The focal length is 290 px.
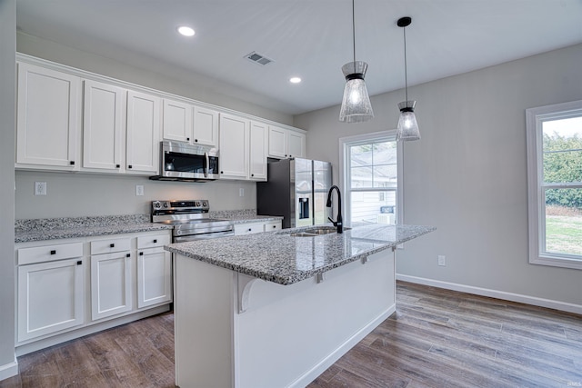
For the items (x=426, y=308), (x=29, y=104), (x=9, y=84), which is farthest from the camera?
(x=426, y=308)

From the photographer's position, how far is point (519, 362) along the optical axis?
200 centimetres

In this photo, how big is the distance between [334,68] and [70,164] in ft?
9.27

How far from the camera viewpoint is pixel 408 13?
90.0 inches

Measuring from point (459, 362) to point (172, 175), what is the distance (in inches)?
121

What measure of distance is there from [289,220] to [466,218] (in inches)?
85.8

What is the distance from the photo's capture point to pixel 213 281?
1.46 meters

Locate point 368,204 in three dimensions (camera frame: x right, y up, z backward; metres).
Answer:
(1.17, -0.16, -4.31)

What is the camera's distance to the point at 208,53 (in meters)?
2.91

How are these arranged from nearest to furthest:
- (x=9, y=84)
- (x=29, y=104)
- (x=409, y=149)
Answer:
1. (x=9, y=84)
2. (x=29, y=104)
3. (x=409, y=149)

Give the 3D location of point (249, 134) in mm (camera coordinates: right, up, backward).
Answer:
(-582, 832, -4020)

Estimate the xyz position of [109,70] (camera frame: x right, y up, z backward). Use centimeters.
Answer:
(-190, 130, -299)

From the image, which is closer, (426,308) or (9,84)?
(9,84)

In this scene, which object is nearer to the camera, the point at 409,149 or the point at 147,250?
the point at 147,250

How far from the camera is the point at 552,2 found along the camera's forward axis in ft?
7.20

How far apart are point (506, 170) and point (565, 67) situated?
1.11 meters

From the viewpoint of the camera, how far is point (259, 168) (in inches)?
164

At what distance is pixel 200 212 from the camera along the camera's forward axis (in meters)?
3.70

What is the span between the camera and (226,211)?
4.06 meters

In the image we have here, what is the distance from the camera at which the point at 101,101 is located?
2697mm

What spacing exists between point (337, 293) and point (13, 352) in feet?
7.27

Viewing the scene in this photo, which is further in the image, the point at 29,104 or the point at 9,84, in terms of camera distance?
the point at 29,104

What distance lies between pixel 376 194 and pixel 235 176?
207 centimetres
